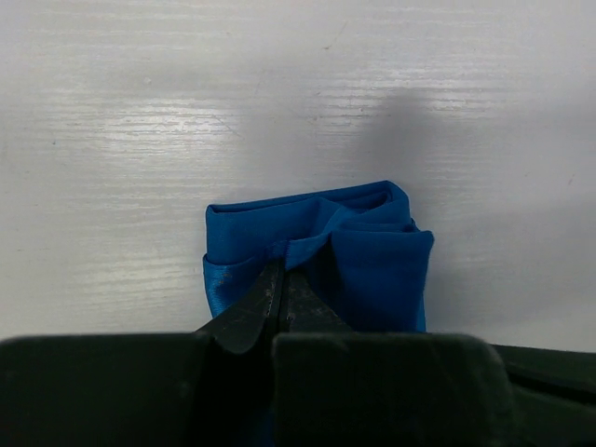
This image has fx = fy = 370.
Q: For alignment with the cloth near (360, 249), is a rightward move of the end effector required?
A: Yes.
